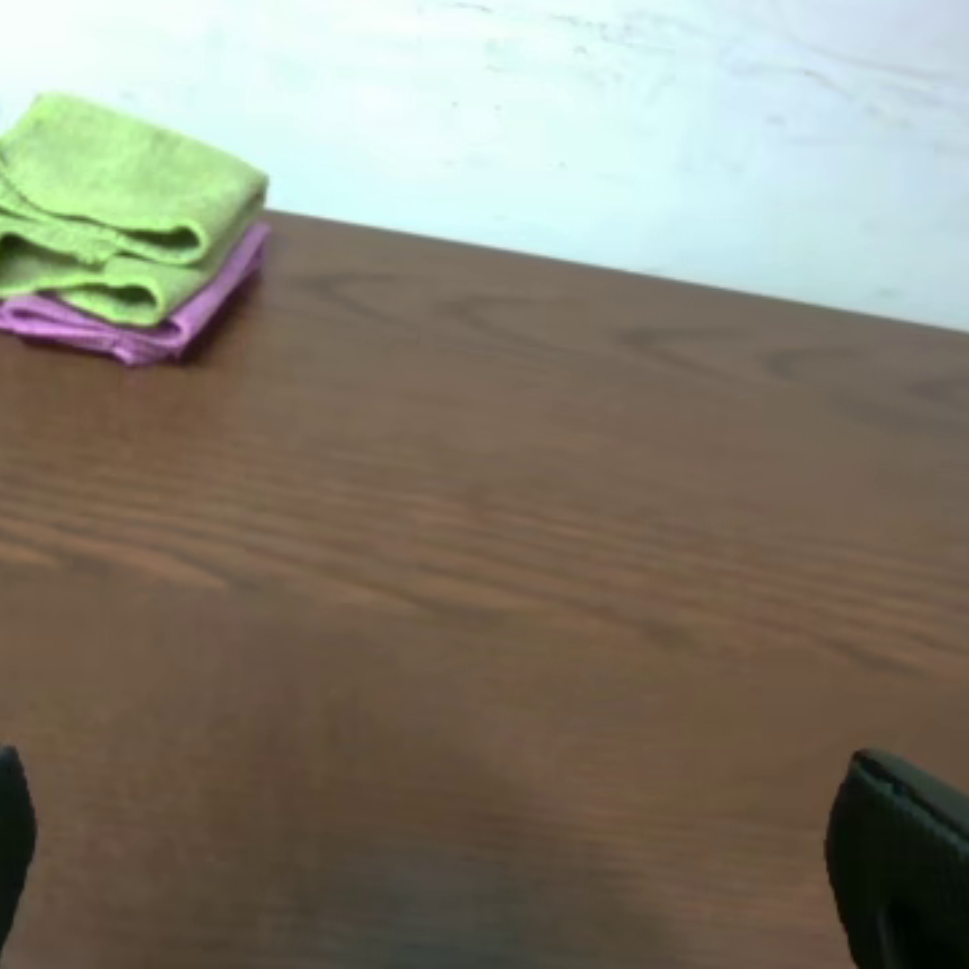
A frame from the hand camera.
Operator: What left-right shift would put the TCP in line with the purple cloth at (x=44, y=318) (centimetres)?
Robot: left: 18
Operator: Still short of the purple cloth at (x=44, y=318) after the jaws advance 50 cm straight ahead? Return a boolean.
Robot: False
